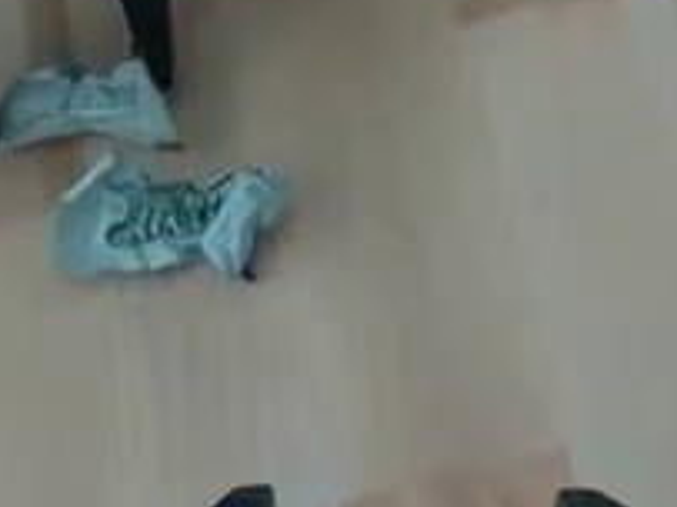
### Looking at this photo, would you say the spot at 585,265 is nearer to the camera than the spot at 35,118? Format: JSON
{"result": true}

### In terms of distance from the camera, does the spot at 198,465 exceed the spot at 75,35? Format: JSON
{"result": false}

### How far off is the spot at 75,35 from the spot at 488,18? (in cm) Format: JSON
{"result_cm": 9.8}

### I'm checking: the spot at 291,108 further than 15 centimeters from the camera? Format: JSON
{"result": true}

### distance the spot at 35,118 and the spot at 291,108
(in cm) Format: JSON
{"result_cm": 5.7}

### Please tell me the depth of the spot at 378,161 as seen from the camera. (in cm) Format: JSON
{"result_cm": 22.7}

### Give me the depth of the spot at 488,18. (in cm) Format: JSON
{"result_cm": 23.2}

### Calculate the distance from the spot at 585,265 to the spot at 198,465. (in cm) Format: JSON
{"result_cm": 8.5}

